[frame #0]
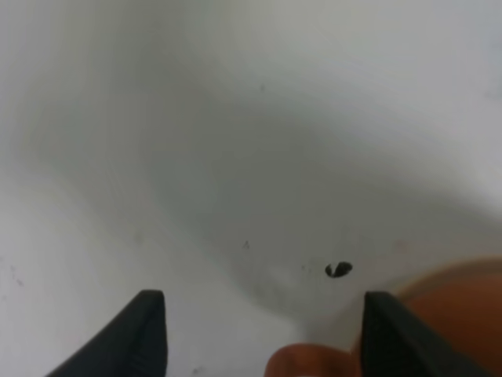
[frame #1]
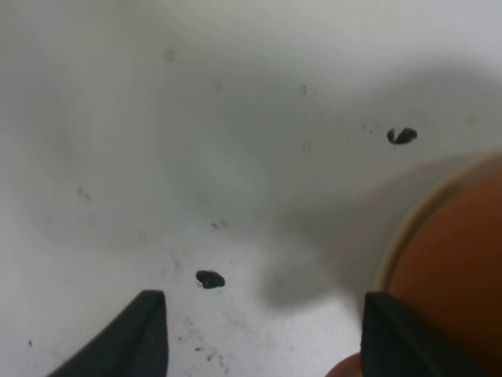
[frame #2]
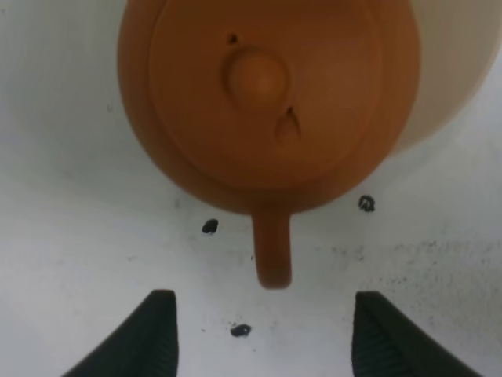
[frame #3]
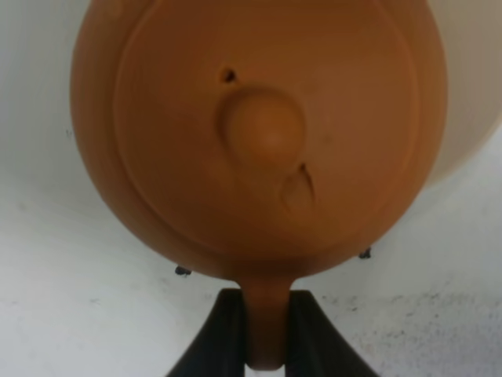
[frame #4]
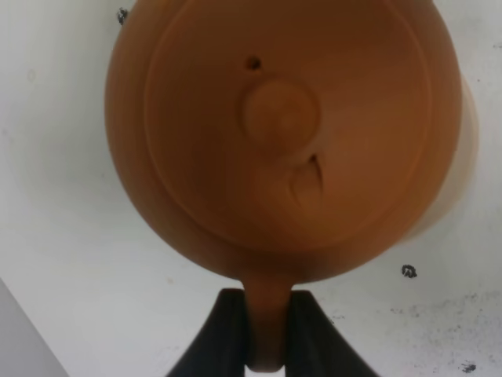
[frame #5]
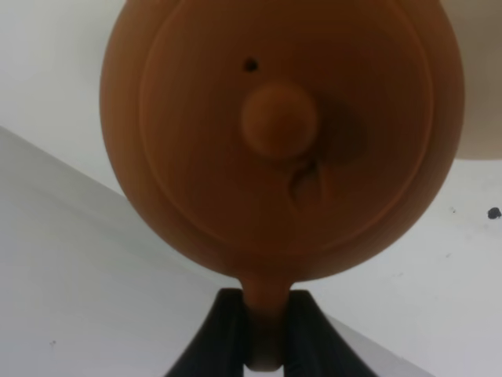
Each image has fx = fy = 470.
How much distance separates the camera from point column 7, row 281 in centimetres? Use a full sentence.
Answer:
The distance from the camera to point column 7, row 281 comes out to 35.7 centimetres.
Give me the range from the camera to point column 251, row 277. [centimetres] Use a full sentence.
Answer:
Point column 251, row 277 has a depth from the camera of 10.0 centimetres.
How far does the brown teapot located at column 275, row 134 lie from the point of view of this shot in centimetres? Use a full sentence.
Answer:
The camera sees the brown teapot located at column 275, row 134 at a depth of 8.5 centimetres.
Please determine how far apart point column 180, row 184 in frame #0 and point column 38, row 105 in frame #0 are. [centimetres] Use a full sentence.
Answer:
The segment joining point column 180, row 184 in frame #0 and point column 38, row 105 in frame #0 has a length of 6.7 centimetres.
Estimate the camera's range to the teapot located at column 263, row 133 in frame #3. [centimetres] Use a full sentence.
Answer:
The scene depth at the teapot located at column 263, row 133 in frame #3 is 8.4 centimetres.
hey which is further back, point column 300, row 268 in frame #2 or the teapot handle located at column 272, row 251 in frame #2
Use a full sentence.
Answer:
In terms of distance to the camera, between point column 300, row 268 in frame #2 and the teapot handle located at column 272, row 251 in frame #2 the larger belongs to point column 300, row 268 in frame #2.
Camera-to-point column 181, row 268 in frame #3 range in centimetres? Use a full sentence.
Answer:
Point column 181, row 268 in frame #3 lies at roughly 19.4 centimetres from the camera.
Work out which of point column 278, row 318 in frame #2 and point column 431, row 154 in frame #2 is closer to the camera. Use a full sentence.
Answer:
Between point column 278, row 318 in frame #2 and point column 431, row 154 in frame #2, the one that comes first in depth is point column 431, row 154 in frame #2.
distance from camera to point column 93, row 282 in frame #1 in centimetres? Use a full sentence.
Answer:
The camera sees point column 93, row 282 in frame #1 at a depth of 15.3 centimetres.
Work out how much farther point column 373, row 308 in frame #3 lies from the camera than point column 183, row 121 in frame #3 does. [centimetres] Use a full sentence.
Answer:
Point column 373, row 308 in frame #3 is more remote from the camera than point column 183, row 121 in frame #3 by 9.8 centimetres.
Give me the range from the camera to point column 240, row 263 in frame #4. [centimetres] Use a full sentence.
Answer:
Relative to the camera, point column 240, row 263 in frame #4 sits at a depth of 9.4 centimetres.
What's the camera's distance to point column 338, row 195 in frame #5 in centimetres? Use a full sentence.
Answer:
The camera sees point column 338, row 195 in frame #5 at a depth of 9.3 centimetres.
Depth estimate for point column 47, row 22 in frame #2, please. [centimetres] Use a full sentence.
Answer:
The range from the camera to point column 47, row 22 in frame #2 is 19.8 centimetres.
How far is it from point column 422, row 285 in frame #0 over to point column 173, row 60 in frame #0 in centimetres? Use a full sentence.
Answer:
The actual distance between point column 422, row 285 in frame #0 and point column 173, row 60 in frame #0 is close to 12.5 centimetres.
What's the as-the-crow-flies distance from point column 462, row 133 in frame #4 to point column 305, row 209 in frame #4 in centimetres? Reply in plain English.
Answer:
Straight-line distance, point column 462, row 133 in frame #4 to point column 305, row 209 in frame #4: 13.7 centimetres.
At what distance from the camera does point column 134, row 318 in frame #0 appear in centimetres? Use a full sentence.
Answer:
Along the camera's viewing axis, point column 134, row 318 in frame #0 is 10.2 centimetres out.
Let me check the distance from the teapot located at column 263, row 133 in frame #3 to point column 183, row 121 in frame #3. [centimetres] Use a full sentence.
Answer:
In the real scene, the teapot located at column 263, row 133 in frame #3 and point column 183, row 121 in frame #3 are separated by 1.5 centimetres, point to point.
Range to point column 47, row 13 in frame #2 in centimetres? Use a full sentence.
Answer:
Point column 47, row 13 in frame #2 has a depth from the camera of 19.7 centimetres.
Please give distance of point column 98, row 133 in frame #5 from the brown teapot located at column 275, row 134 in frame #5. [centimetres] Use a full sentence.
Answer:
The brown teapot located at column 275, row 134 in frame #5 lies at a distance from point column 98, row 133 in frame #5 of about 25.9 centimetres.
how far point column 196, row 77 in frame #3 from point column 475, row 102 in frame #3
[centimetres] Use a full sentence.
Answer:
A string stretched from point column 196, row 77 in frame #3 to point column 475, row 102 in frame #3 would measure 9.6 centimetres.
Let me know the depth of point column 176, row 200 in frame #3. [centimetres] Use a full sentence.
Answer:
The camera is separated from point column 176, row 200 in frame #3 by 9.1 centimetres.
